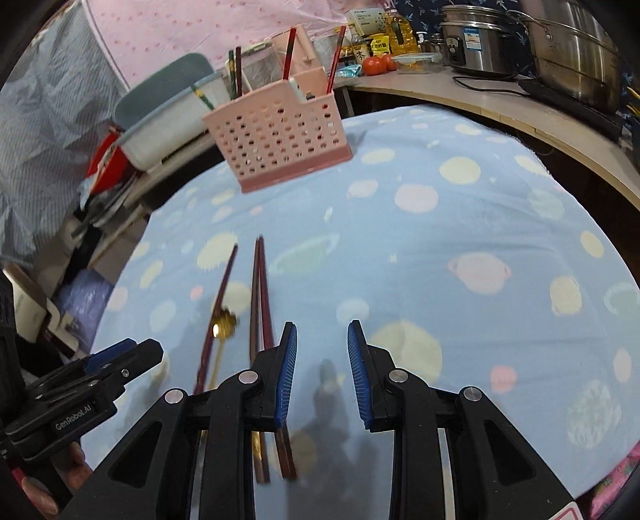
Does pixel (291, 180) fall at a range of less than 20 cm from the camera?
nope

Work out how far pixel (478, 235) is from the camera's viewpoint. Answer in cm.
19

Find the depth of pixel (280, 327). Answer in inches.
8

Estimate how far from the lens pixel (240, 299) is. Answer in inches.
9

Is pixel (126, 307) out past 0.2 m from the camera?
yep

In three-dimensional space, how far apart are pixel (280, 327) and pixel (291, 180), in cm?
24

